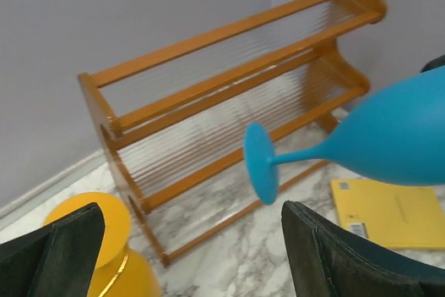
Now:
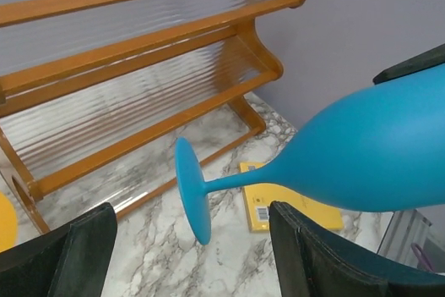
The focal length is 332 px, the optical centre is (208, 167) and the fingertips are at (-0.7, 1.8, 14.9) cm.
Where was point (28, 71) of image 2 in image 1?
[139, 110]
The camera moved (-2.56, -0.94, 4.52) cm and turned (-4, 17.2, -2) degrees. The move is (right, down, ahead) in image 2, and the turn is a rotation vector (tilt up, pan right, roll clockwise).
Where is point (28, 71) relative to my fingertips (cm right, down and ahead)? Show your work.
Match in image 1: (139, 110)
Lens distortion: small
Without the rotation = (139, 110) rotated by (4, -17.2, 2) degrees = (25, 73)
Disparity in x = 25 − 28 = -3 px, too small to triangulate
Estimated depth ≈ 30.5 cm
Right of the camera ≈ -16.7 cm
Down from the camera ≈ -8.9 cm
From the fingertips = (right, down, depth) − fingertips = (-16.7, -8.9, 30.5) − (-0.7, 1.8, 14.9) = (-16.0, -10.7, 15.6) cm
Between the fingers? no
